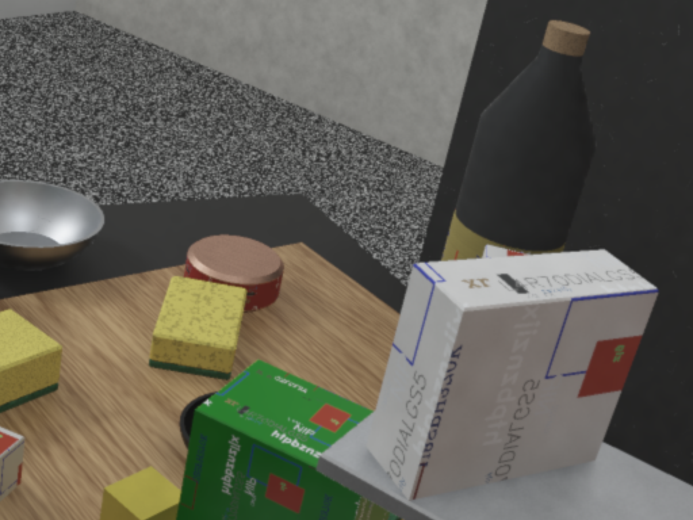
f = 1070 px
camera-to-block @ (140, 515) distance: 62.7 cm
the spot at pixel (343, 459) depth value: 35.9 cm
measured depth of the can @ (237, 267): 92.1 cm
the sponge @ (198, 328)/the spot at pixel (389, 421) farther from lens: the sponge @ (198, 328)
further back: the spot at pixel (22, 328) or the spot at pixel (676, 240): the spot at pixel (676, 240)
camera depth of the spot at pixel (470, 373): 32.9 cm
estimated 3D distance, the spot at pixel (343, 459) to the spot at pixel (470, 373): 5.9 cm
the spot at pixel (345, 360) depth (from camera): 88.9 cm
